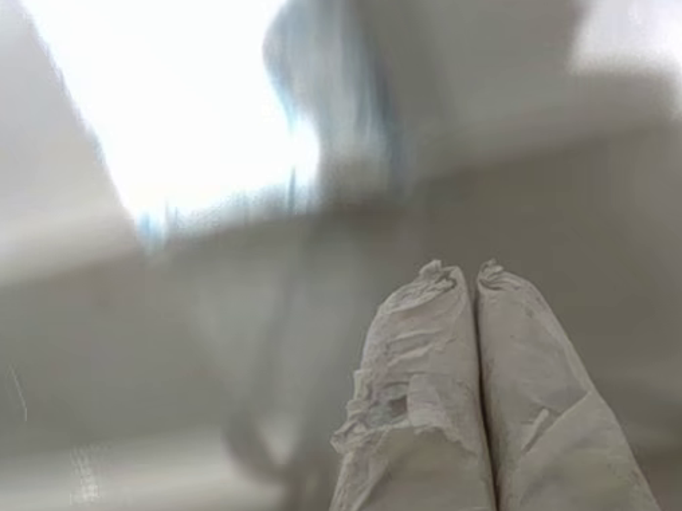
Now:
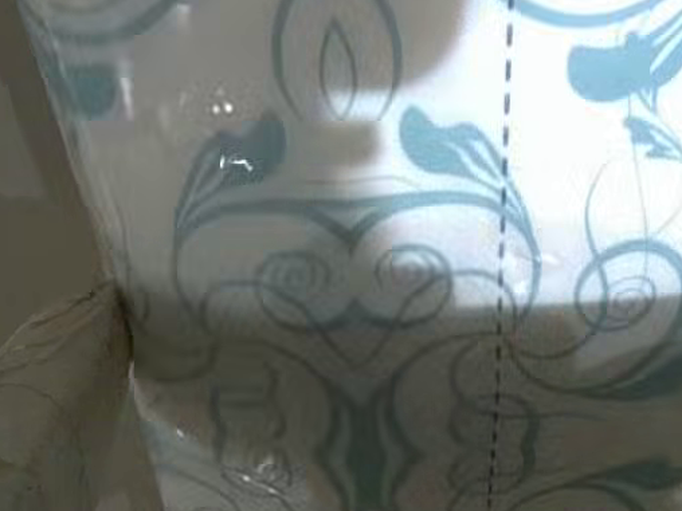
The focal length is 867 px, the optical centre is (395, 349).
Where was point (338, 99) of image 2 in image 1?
out of view
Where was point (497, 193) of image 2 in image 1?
out of view
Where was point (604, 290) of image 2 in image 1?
out of view
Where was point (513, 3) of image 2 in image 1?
out of view
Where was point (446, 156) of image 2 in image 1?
out of view
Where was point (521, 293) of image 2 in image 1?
out of view
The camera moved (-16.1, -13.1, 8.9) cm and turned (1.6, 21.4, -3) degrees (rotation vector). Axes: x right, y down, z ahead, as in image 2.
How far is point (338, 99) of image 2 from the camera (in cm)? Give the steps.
Same point in image 1: out of view, so can't triangulate
Estimated depth ≈ 8.1 cm
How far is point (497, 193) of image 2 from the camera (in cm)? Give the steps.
Same point in image 1: out of view, so can't triangulate
Estimated depth ≈ 8.8 cm
